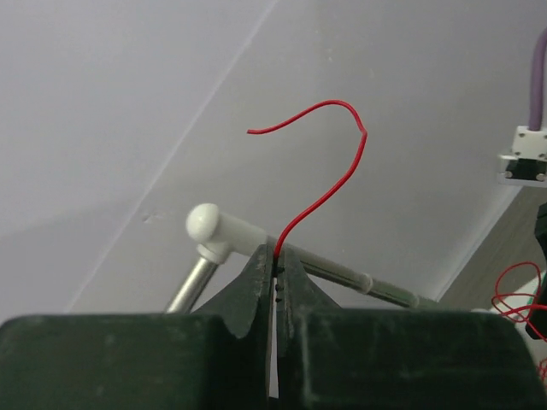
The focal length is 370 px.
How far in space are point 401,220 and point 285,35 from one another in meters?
0.393

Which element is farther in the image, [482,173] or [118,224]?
[482,173]

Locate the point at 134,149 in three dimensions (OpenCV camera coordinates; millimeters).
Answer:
(-219, -88, 587)

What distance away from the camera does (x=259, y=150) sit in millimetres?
623

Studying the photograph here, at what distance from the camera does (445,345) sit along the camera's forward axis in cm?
3.2

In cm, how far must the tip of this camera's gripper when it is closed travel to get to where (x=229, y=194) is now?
48.8

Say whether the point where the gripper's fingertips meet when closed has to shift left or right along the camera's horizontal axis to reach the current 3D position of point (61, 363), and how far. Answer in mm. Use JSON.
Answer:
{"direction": "left", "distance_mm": 18}

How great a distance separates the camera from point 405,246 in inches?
28.26

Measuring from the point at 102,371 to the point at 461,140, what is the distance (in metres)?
0.770

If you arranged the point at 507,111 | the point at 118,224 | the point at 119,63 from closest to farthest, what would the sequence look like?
the point at 119,63 < the point at 118,224 < the point at 507,111

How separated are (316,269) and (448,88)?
1.647 ft

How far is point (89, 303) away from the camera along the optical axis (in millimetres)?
620

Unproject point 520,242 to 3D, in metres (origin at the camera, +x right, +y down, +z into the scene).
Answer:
(0.445, 0.067, 0.654)

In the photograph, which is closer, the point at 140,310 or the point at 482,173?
the point at 140,310

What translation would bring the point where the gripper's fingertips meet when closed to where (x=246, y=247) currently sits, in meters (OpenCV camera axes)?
(-0.021, 0.015, 0.148)

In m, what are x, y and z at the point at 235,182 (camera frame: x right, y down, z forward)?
(-0.064, -0.038, 0.627)

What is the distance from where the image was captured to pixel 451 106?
672mm

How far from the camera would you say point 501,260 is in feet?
2.178

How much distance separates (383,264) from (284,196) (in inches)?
9.63

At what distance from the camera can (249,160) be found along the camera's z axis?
62.4 centimetres

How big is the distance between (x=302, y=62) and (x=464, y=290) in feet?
1.695

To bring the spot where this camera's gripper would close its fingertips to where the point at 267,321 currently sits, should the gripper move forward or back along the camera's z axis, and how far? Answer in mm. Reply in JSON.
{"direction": "back", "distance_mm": 64}

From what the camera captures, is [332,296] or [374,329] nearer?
[374,329]

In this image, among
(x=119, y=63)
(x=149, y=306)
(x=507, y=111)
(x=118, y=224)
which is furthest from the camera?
(x=507, y=111)

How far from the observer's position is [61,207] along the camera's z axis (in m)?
0.583

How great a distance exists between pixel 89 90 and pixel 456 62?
0.620 metres

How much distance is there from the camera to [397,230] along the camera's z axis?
70.7cm
